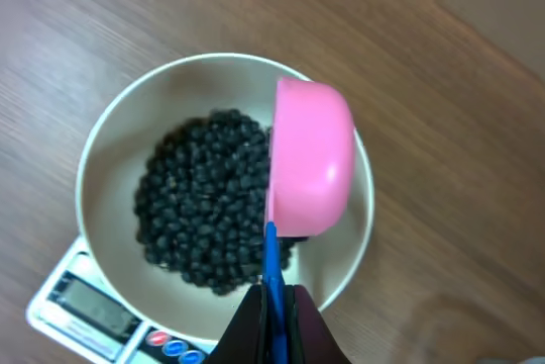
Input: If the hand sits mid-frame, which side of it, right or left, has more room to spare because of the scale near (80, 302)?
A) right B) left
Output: A
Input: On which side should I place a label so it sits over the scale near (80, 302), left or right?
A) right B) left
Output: B
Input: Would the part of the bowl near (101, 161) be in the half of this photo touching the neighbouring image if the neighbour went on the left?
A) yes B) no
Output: A
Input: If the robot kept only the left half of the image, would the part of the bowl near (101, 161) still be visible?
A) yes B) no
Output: A
